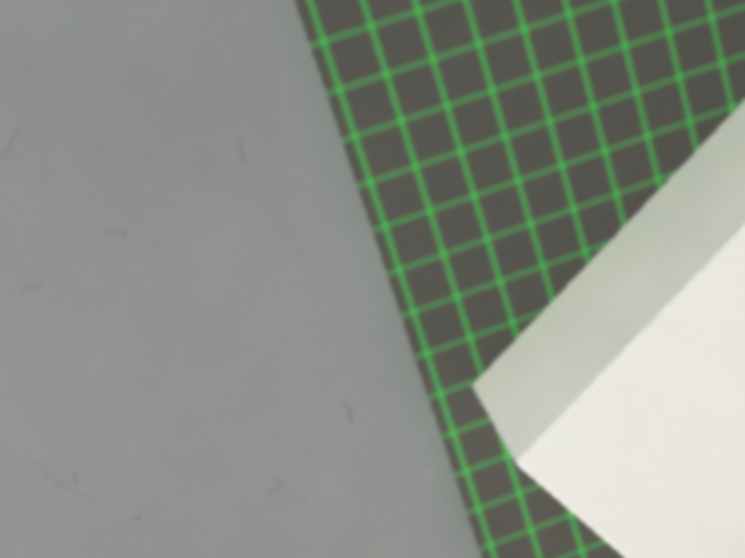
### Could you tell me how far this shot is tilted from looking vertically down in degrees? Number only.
17

